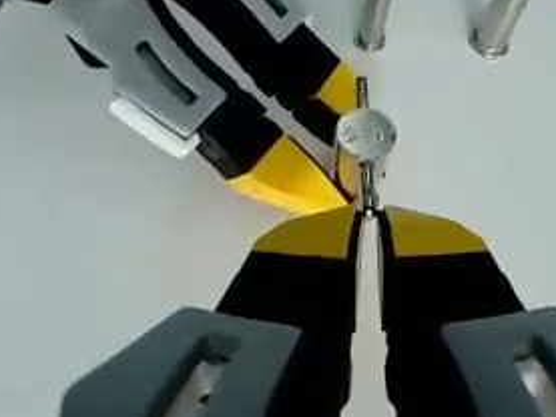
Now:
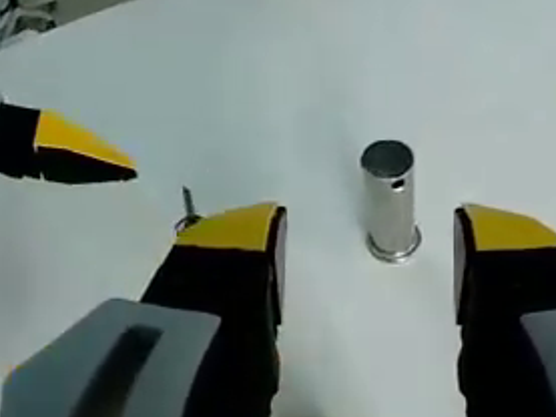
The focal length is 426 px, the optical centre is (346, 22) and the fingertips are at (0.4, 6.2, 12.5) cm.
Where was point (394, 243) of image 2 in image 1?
[491, 43]
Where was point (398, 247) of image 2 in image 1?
[492, 47]
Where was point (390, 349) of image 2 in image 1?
[469, 113]
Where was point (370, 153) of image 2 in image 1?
out of view
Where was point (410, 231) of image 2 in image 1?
[504, 41]
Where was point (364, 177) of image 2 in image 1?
out of view
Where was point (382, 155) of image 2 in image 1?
out of view
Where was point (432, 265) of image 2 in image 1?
[517, 71]
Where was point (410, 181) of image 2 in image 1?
out of view
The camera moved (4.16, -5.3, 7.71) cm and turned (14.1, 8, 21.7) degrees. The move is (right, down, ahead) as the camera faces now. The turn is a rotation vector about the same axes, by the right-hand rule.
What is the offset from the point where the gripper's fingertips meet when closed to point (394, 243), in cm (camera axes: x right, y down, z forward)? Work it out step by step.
In image 1: (491, 43)
Lens distortion: too large to triangulate
Estimated depth ~ 16.4 cm
Right of the camera ~ 2.1 cm
Down from the camera ~ 9.5 cm
Offset = (right, down, depth) - fingertips = (2.1, 9.5, 16.4) - (0.4, 6.2, 12.5) = (1.7, 3.3, 3.9) cm
Between the fingers? no
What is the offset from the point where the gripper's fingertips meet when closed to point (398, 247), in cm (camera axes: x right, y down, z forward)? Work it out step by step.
In image 1: (492, 47)
Lens distortion: too large to triangulate
Estimated depth ~ 16.7 cm
Right of the camera ~ 2.3 cm
Down from the camera ~ 9.9 cm
Offset = (right, down, depth) - fingertips = (2.3, 9.9, 16.7) - (0.4, 6.2, 12.5) = (1.9, 3.7, 4.2) cm
Between the fingers? no
